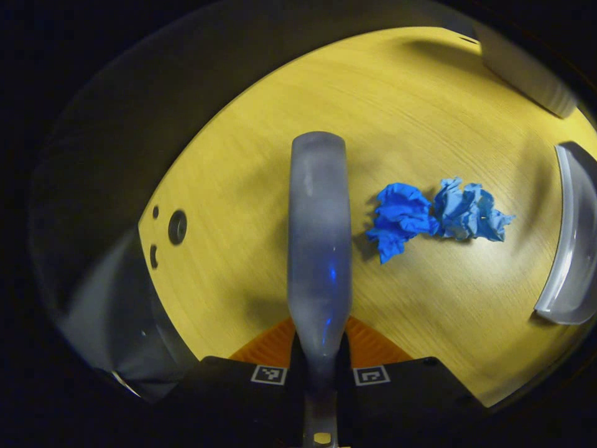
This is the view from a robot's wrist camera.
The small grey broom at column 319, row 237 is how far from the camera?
107 millimetres
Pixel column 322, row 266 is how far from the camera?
103 millimetres
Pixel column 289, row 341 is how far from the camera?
95 millimetres
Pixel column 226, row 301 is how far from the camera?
196 millimetres
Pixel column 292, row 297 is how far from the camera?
103 millimetres
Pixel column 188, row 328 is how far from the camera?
220 millimetres
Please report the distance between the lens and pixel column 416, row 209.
111 millimetres
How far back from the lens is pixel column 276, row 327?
114 millimetres
